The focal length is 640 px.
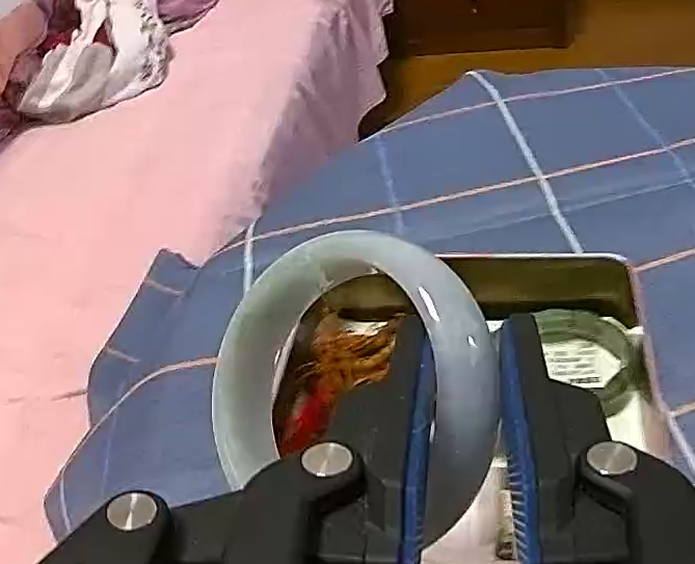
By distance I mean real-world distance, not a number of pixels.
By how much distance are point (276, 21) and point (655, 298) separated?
3.093 ft

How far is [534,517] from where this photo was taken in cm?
7.5

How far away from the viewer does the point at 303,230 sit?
38.7 centimetres

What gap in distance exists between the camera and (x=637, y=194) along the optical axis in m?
0.355

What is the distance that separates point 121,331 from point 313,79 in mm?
589

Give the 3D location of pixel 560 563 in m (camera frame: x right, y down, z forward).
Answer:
(0.024, 0.035, 0.069)

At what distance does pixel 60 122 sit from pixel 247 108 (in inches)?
12.90

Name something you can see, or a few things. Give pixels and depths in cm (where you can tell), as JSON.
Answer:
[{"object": "open tin", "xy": [626, 286], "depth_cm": 26.6}, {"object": "jade bangle", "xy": [349, 368]}]

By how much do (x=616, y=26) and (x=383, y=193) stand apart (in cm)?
176.5

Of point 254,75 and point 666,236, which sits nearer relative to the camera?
point 666,236

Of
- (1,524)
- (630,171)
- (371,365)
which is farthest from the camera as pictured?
(1,524)

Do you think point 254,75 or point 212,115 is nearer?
point 212,115

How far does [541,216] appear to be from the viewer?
1.178 feet

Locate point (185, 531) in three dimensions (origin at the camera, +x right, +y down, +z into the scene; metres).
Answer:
(-0.022, 0.033, 0.079)

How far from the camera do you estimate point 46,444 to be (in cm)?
48.5

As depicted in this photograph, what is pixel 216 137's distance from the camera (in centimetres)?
80.0

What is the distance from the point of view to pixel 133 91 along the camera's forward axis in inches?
36.69

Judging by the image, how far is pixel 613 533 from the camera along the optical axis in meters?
0.071
